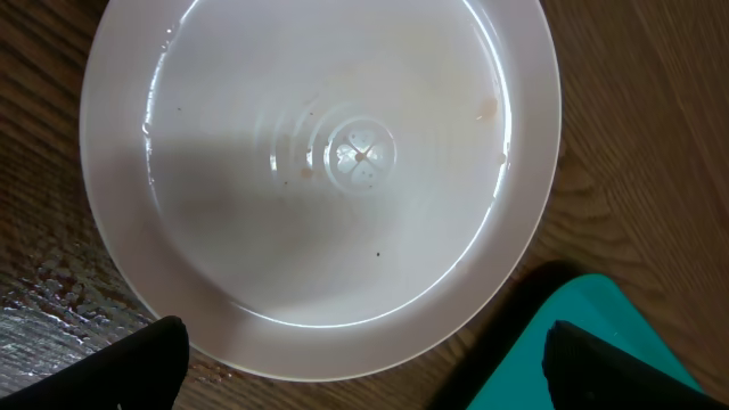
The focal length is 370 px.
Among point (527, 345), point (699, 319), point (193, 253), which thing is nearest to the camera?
point (193, 253)

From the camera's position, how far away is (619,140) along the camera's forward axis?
0.24 meters

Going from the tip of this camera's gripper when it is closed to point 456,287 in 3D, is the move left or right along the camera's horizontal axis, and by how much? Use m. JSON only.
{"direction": "right", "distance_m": 0.047}

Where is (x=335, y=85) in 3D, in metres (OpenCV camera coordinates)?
(-0.013, -0.051, 0.156)

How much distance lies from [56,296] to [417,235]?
149 mm

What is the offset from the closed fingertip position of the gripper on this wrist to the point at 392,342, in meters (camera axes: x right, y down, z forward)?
(0.013, 0.031, 0.081)

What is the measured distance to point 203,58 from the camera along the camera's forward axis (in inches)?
5.27

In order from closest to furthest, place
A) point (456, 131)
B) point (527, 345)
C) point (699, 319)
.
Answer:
point (456, 131)
point (527, 345)
point (699, 319)

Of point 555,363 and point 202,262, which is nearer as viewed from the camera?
point 555,363

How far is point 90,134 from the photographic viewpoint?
0.356 feet

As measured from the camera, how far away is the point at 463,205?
190 mm

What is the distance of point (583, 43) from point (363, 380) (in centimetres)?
22.6

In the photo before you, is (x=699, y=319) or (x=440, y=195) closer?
(x=440, y=195)

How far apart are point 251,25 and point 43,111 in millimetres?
75

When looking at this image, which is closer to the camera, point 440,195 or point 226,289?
point 226,289

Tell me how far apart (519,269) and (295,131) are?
0.532ft

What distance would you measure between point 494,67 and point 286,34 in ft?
0.33

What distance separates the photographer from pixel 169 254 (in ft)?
0.45

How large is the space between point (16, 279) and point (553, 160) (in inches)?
8.81

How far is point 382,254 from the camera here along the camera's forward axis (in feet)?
0.59

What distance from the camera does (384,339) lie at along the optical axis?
0.18m

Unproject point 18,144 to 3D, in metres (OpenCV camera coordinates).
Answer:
(-0.114, -0.020, 0.120)

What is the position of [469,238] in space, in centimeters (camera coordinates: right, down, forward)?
(5.4, 1.7, 19.5)

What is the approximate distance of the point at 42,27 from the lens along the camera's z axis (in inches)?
4.59

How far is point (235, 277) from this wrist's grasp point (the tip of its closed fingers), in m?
0.08

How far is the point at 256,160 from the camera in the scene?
14.9 centimetres

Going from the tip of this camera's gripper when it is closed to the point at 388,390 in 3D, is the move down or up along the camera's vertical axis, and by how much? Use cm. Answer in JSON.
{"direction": "down", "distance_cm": 7.1}
